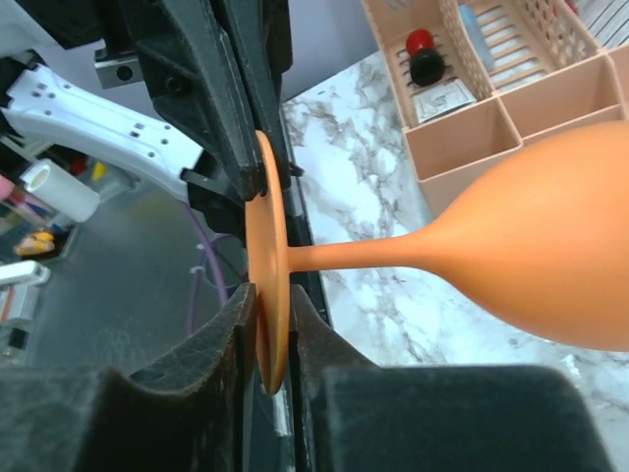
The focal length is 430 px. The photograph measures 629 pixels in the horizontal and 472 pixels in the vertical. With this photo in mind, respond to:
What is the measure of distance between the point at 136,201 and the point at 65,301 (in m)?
0.198

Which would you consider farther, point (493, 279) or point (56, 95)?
point (56, 95)

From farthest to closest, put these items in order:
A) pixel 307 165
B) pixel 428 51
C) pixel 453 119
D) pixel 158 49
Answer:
pixel 307 165 > pixel 428 51 > pixel 453 119 > pixel 158 49

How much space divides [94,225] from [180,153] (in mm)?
423

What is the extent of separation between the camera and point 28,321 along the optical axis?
26.30 inches

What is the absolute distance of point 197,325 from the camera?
0.504 metres

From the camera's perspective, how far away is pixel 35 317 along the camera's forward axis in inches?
26.44

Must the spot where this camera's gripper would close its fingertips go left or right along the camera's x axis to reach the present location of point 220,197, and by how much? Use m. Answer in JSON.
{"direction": "left", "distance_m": 0.076}

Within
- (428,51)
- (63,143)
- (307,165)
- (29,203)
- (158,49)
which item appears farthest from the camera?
(29,203)

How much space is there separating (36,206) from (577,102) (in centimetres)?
88.4

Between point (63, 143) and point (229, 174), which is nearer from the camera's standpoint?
point (229, 174)

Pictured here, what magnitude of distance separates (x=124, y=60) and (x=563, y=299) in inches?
6.82

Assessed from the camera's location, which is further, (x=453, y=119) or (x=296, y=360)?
(x=453, y=119)

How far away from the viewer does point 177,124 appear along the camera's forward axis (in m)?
0.158

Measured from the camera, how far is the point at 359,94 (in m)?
0.596

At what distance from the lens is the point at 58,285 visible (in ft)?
2.264

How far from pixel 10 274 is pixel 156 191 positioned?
0.290m

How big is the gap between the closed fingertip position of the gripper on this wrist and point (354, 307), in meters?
0.291

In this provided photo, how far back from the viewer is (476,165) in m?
0.347

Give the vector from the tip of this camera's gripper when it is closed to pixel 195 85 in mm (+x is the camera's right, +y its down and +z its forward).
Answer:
(-32, -78, 12)

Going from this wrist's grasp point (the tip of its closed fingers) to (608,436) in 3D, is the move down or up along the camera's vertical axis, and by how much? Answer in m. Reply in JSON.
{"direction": "down", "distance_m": 0.115}

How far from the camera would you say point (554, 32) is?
17.10 inches

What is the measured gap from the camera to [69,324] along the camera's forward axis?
0.621 meters

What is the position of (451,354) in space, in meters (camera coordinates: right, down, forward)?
(0.115, 0.100, 0.366)

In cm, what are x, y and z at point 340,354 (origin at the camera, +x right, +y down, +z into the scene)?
(0.5, 2.3, 8.4)

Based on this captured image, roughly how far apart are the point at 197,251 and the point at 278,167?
0.483 m

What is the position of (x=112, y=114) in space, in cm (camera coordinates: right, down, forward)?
(-20.0, -12.0, 40.9)
